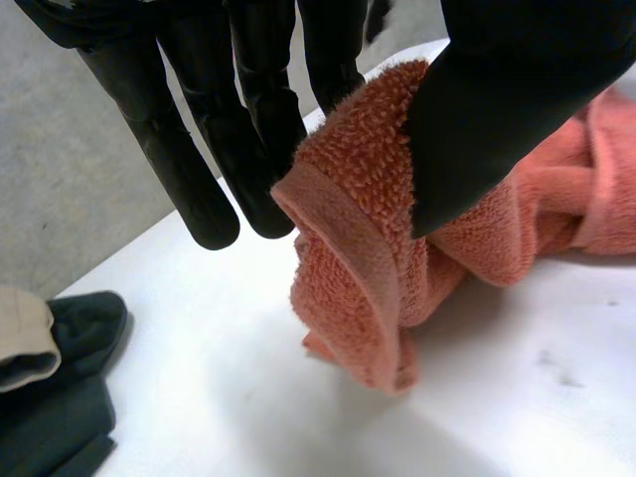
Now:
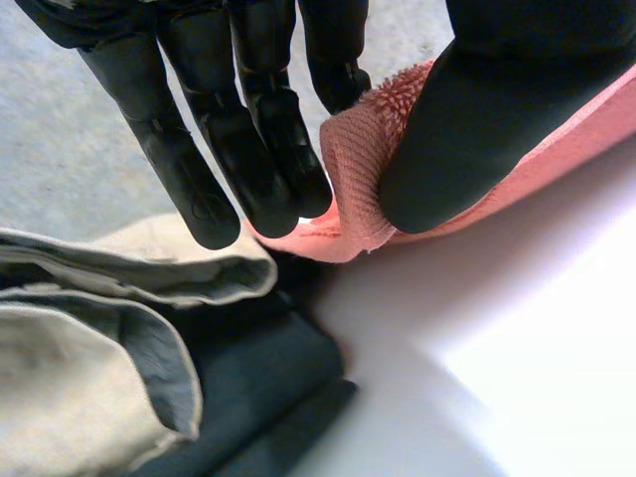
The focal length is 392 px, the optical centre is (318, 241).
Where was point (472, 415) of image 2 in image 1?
[170, 456]
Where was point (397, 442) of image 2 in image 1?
out of view
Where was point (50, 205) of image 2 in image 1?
out of view
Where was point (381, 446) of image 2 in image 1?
out of view
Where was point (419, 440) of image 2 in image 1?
out of view
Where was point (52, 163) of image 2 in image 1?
out of view
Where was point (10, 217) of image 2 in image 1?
out of view
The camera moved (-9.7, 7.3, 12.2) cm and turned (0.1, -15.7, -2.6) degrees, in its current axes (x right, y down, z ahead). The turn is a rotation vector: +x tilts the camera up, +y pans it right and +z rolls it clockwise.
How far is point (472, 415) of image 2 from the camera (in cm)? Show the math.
In image 1: (170, 456)
Lens distortion: small
With the camera's turn undone = (170, 456) rotated by (-0.1, 15.7, 2.6) degrees = (275, 439)
Disparity in x = 275 - 472 = -197 px
Pixels from centre = 275 - 318 = -43 px
Depth = (focal length * move right - pixels from centre * move ahead) / disparity = (392 * (-9.7) - (-43) * 12.2) / (-197) = (-3802.4 - (-524.6)) / (-197) = -3277.8 / (-197) = 16.6 cm
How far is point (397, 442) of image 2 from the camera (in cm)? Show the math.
In image 1: out of view, so can't triangulate
Estimated depth: about 16.8 cm
